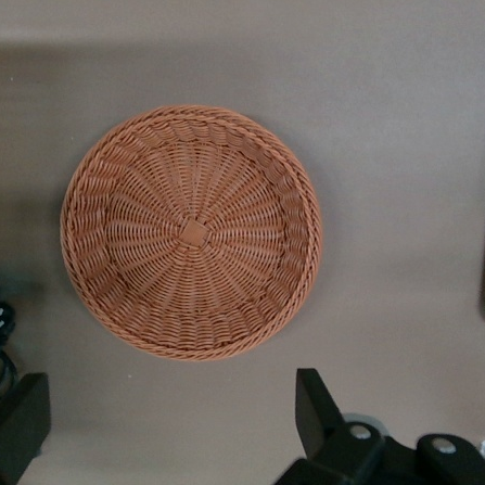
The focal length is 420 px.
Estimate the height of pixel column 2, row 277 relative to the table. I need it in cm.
It's 0 centimetres up.
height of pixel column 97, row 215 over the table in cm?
Its height is 3 centimetres.
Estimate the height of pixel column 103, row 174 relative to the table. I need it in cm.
It's 4 centimetres up.
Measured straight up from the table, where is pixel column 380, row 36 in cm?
It's 0 centimetres up.
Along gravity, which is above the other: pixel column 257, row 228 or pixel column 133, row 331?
Pixel column 133, row 331 is higher.
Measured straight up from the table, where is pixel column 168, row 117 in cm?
It's 6 centimetres up.
